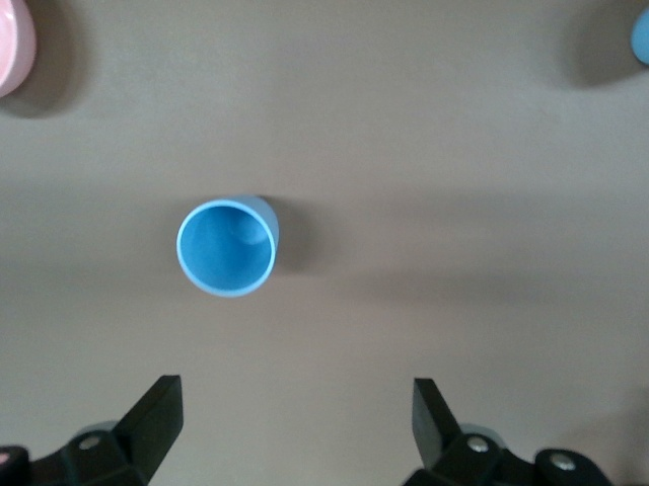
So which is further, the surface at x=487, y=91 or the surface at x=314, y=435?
surface at x=314, y=435
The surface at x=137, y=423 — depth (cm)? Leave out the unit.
11.6
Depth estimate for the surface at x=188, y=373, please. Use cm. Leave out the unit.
46.3
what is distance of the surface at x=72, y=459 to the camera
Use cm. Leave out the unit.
9.9
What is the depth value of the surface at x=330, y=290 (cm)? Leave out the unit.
43.3
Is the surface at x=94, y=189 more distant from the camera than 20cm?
Yep.
